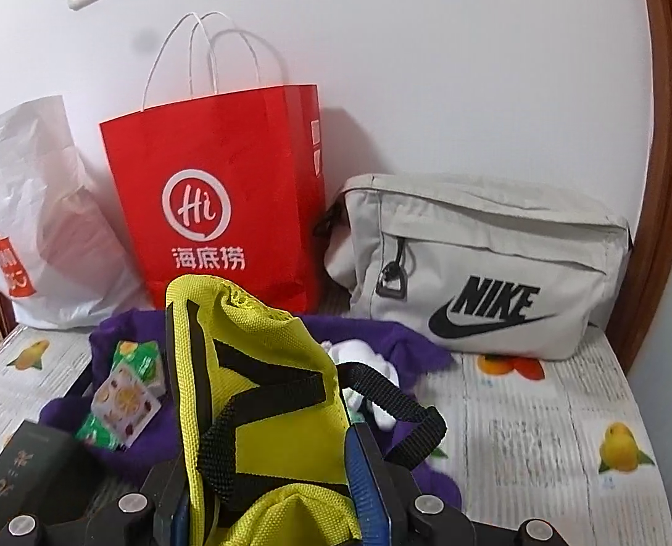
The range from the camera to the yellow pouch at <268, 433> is 108 mm.
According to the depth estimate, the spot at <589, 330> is 447 mm from the camera.
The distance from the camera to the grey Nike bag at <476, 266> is 363 mm.
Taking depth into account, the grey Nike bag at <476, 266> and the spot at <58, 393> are 489 mm apart.
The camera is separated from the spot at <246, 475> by 89 mm.
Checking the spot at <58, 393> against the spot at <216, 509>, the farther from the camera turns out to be the spot at <58, 393>.
